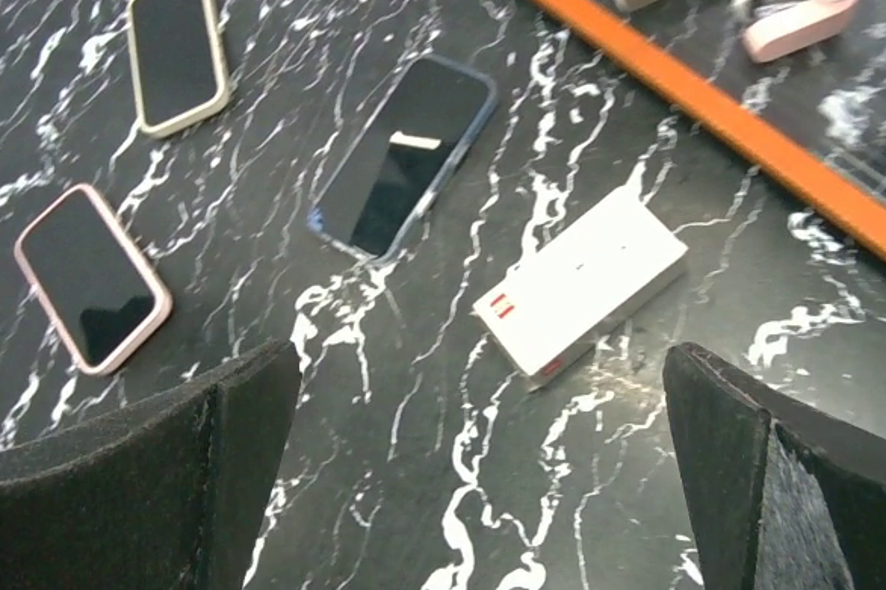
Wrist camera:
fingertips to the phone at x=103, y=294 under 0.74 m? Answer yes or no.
Yes.

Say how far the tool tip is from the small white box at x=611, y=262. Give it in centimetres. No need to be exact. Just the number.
22

